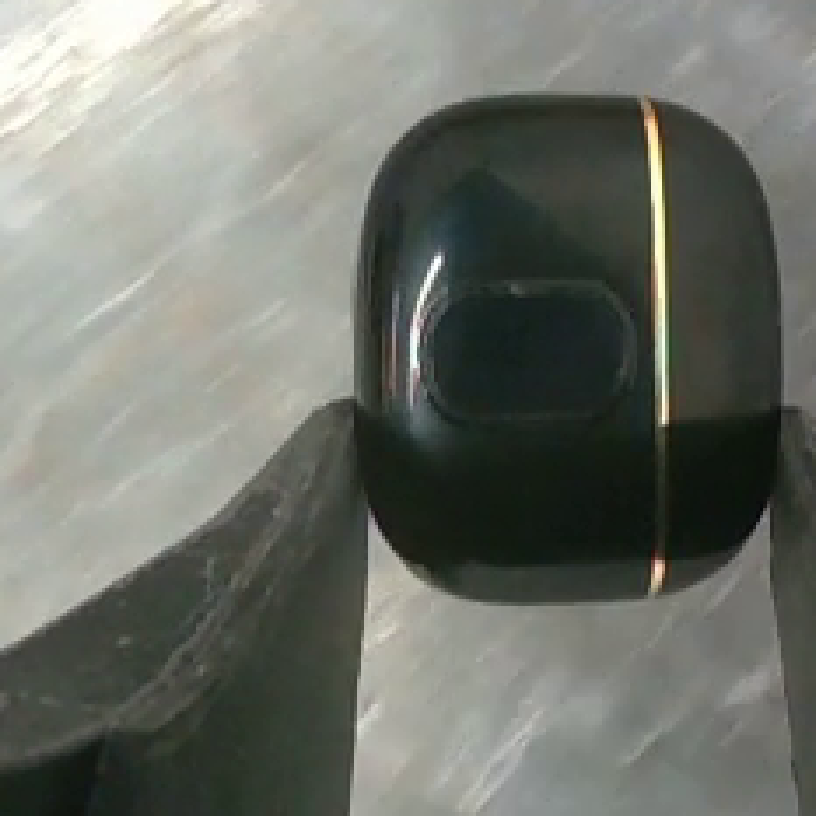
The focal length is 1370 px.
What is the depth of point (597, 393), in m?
0.134
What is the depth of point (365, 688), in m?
0.211
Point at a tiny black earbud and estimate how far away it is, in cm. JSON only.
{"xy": [569, 292], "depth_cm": 13.3}
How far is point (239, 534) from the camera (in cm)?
10.8
